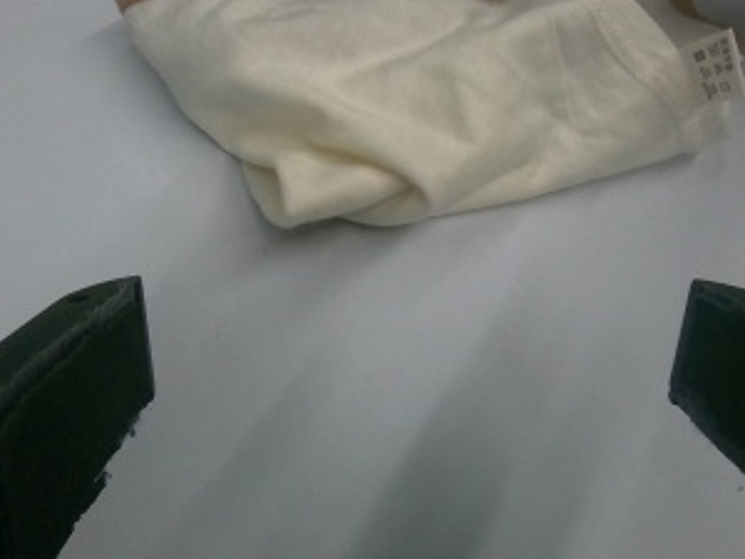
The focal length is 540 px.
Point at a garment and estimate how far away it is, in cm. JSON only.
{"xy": [410, 98], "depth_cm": 15.2}
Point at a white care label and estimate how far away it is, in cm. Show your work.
Pixel: (711, 55)
Edges: (704, 37), (728, 97)
Size in pixels = √((728 − 704)² + (97 − 37)²) = 65 px
True size ≈ 2.0 cm
Depth = focal length × true size ÷ size in pixels = 540 × 2.0 ÷ 65 = 16.6 cm
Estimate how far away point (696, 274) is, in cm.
16.9
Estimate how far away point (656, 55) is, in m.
0.167
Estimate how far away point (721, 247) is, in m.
0.176
